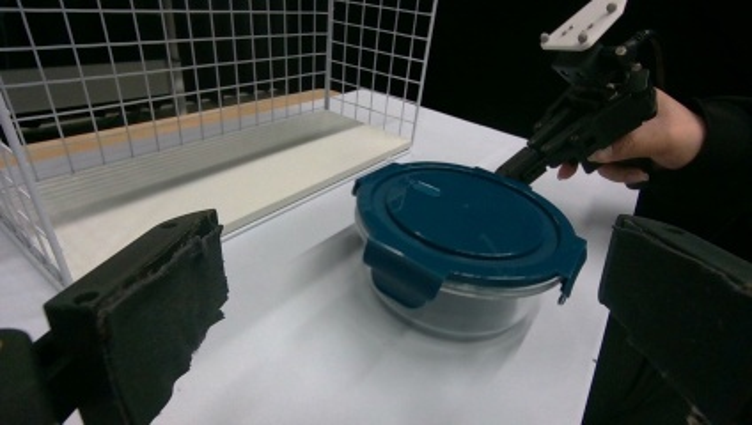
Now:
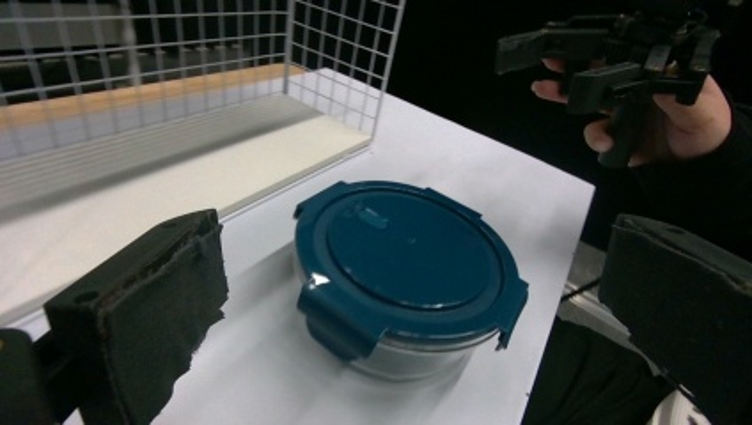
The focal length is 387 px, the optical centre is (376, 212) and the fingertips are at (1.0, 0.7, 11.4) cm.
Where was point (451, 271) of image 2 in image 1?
[507, 229]
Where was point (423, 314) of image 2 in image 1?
[483, 261]
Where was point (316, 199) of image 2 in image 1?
[372, 176]
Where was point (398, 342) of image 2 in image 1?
[461, 286]
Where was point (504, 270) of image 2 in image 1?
[560, 229]
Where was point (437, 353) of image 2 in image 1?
[500, 297]
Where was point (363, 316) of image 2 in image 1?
[426, 261]
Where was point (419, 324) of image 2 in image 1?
[481, 268]
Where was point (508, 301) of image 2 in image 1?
[566, 254]
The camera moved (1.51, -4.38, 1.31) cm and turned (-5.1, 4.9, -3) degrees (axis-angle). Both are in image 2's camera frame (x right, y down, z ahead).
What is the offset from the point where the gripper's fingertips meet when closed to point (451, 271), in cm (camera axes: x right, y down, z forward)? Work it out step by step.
In image 1: (507, 229)
Lens distortion: small
With the camera's turn undone = (507, 229) rotated by (5.1, -4.9, 3) degrees = (471, 200)
Parallax in y = 200 − 271 = -71 px
Pixels from centre = 200 − 212 = -12 px
Depth = (focal length × move down − pixels from centre × move ahead) ÷ parallax = (387 × (-4.38) − (-12) × 1.31) ÷ (-71) = (-1695.06 − (-15.72)) ÷ (-71) = -1679.34 ÷ (-71) = 23.7 cm
Right of the camera = (x − centre x) × depth ÷ focal length = (451 − 376) × 23.7 ÷ 387 = 4.6 cm
Down from the camera = (y − centre y) × depth ÷ focal length = (271 − 212) × 23.7 ÷ 387 = 3.6 cm
Offset = (right, down, depth) − fingertips = (4.6, 3.6, 23.7) − (1.0, 0.7, 11.4) = (3.6, 2.9, 12.3) cm
Is that point where the fingertips would close? no
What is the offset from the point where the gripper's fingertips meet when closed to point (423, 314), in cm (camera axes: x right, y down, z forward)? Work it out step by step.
In image 1: (483, 261)
Lens distortion: small
With the camera's turn undone = (483, 261) rotated by (5.1, -4.9, 3) degrees = (446, 230)
Parallax in y = 230 − 314 = -84 px
Pixels from centre = 230 − 212 = 18 px
Depth = (focal length × move down − pixels from centre × move ahead) ÷ parallax = (387 × (-4.38) − 18 × 1.31) ÷ (-84) = (-1695.06 − 23.58) ÷ (-84) = -1718.64 ÷ (-84) = 20.5 cm
Right of the camera = (x − centre x) × depth ÷ focal length = (423 − 376) × 20.5 ÷ 387 = 2.5 cm
Down from the camera = (y − centre y) × depth ÷ focal length = (314 − 212) × 20.5 ÷ 387 = 5.4 cm
Offset = (right, down, depth) − fingertips = (2.5, 5.4, 20.5) − (1.0, 0.7, 11.4) = (1.5, 4.7, 9.1) cm
Is that point where the fingertips would close? no
